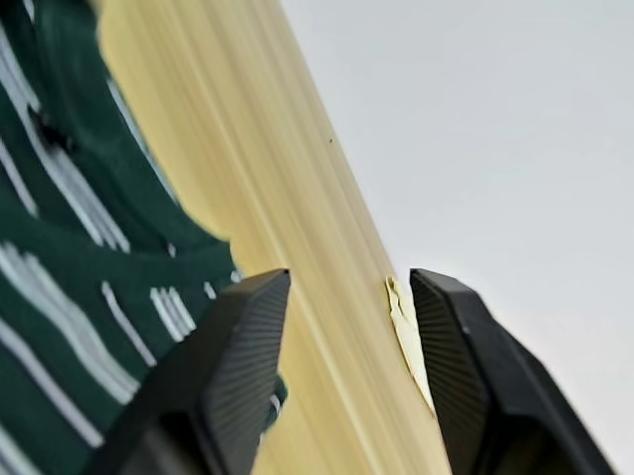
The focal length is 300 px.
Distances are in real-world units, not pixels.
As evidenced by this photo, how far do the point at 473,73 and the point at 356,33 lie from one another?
187 millimetres

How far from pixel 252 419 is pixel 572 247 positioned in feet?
1.767

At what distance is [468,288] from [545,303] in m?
0.501

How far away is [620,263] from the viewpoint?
421mm

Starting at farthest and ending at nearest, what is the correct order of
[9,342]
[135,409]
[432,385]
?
[9,342], [432,385], [135,409]

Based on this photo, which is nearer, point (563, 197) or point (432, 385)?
point (432, 385)

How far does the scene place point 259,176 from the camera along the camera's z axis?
1.038ft

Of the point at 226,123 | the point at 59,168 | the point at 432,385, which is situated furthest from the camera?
the point at 226,123

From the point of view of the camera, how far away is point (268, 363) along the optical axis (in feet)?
0.269

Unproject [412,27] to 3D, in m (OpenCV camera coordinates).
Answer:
(0.142, -0.312, 0.463)

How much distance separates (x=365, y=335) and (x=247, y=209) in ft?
0.756

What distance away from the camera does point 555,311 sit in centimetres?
45.3

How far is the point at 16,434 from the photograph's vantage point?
0.101 metres

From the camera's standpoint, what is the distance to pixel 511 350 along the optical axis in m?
0.061

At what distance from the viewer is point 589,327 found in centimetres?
43.9

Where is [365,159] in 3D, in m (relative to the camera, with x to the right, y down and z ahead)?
(0.082, -0.131, 0.513)

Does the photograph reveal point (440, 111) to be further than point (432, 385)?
Yes

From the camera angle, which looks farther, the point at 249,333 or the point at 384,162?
the point at 384,162

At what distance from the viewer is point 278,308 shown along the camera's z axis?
0.291 feet

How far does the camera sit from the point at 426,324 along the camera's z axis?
0.081m

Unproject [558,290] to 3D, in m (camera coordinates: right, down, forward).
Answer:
(0.367, 0.081, 0.449)

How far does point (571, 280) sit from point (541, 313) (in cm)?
6.4
